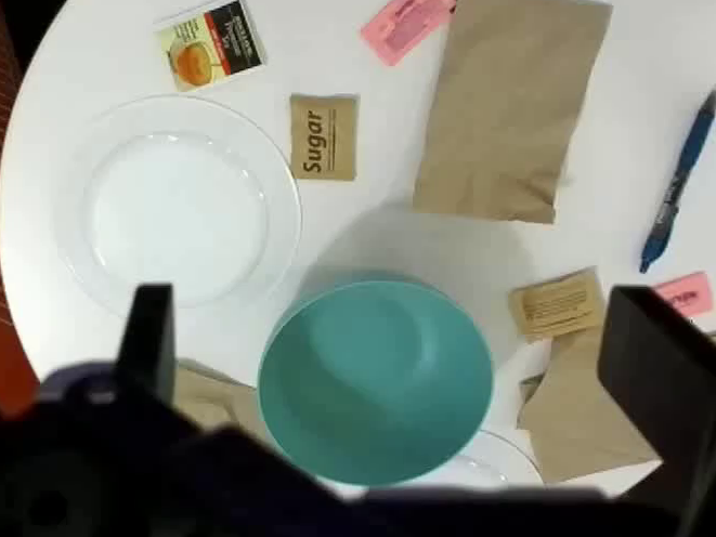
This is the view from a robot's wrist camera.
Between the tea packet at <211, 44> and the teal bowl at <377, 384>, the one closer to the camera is the tea packet.
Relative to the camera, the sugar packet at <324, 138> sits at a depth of 57.0 centimetres.
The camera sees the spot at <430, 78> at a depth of 56.7 centimetres.
